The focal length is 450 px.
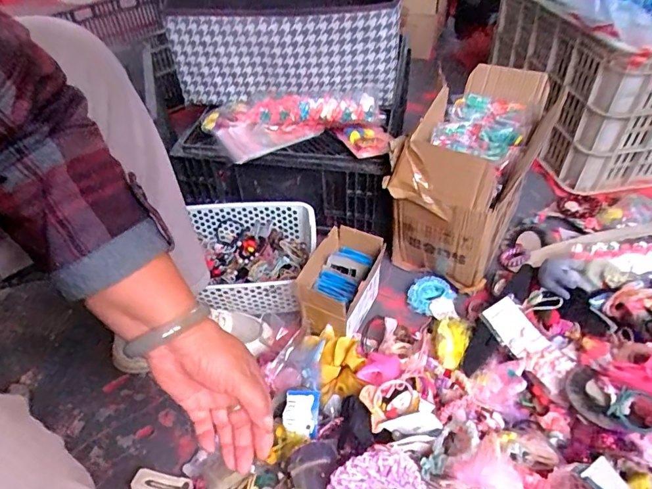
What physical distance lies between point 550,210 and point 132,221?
82.2 centimetres

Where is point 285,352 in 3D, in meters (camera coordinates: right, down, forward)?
(-0.047, 0.127, 0.523)

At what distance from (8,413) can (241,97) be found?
77.2cm

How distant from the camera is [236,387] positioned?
368mm

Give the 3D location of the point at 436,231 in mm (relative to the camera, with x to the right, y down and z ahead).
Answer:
(172, -21, 698)

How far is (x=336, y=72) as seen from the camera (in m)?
0.82

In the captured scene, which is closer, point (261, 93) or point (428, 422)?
point (428, 422)

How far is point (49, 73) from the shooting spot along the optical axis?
1.019ft

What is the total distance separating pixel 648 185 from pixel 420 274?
0.54 metres

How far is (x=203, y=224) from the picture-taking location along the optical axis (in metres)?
0.84

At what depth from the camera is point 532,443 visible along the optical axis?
20.98 inches

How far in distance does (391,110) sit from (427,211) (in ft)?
0.88

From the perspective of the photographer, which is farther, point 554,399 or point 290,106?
point 290,106

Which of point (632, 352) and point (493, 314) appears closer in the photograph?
point (632, 352)

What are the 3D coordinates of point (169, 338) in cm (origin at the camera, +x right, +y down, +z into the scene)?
(-12.6, 7.6, 36.2)

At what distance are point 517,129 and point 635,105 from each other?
0.25 m

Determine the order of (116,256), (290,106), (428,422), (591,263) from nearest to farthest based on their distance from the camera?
(116,256) → (428,422) → (591,263) → (290,106)

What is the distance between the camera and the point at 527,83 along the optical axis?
0.77 metres

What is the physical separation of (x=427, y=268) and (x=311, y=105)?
13.95 inches

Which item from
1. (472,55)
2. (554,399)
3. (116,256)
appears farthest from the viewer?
(472,55)

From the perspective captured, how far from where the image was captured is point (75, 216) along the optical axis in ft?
1.07

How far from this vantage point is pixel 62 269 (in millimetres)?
333

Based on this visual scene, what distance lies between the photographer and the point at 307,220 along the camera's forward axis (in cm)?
82.1
